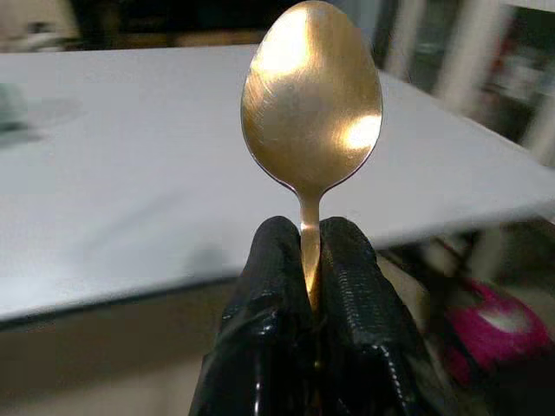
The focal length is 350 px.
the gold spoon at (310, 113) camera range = 4.4 inches
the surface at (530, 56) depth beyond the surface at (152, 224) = 22.8 inches
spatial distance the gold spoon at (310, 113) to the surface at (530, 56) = 41.5 inches
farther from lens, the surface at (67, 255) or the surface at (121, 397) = The surface at (121, 397)
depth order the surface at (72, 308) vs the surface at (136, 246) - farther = The surface at (136, 246)
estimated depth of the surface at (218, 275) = 10.9 inches
